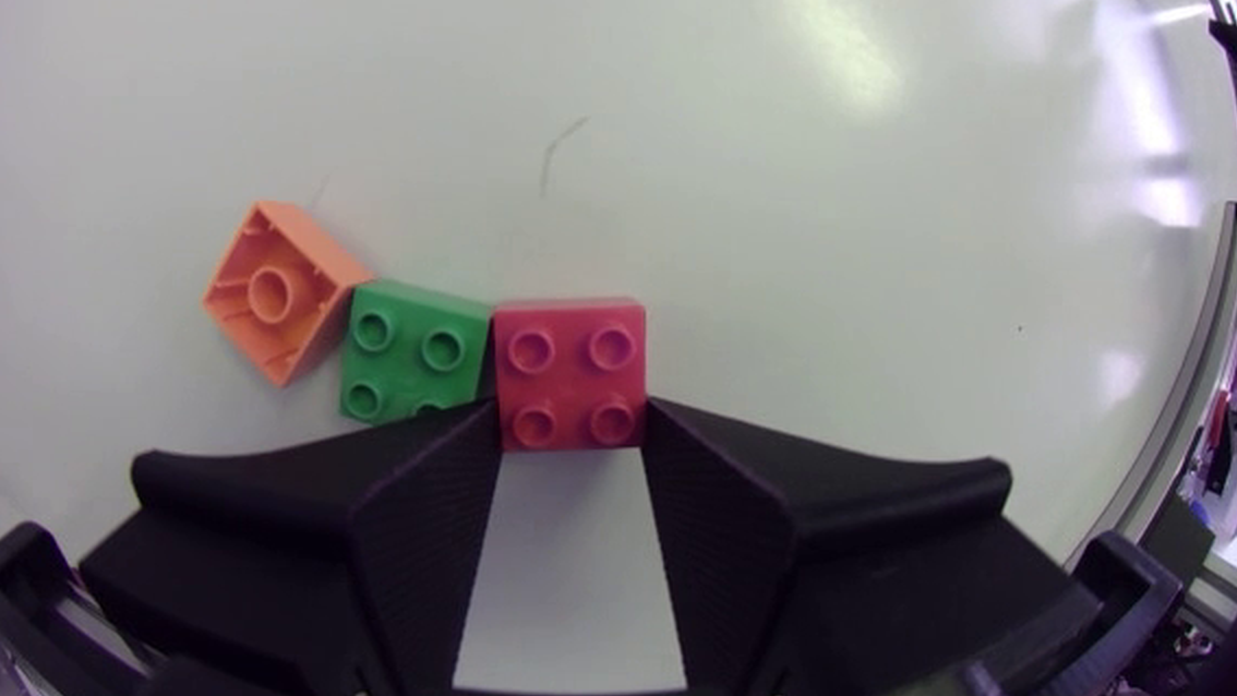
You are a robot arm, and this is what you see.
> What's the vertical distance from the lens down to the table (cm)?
roughly 12.1cm
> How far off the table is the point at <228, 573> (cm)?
roughly 9.1cm
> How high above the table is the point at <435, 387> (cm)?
roughly 1.7cm
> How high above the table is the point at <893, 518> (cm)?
roughly 9.0cm
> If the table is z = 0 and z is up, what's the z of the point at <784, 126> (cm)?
roughly 0.0cm
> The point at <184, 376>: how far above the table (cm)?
roughly 0.0cm
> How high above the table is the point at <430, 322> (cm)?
roughly 1.7cm
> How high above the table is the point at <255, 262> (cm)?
roughly 1.7cm
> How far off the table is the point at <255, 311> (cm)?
roughly 2.1cm
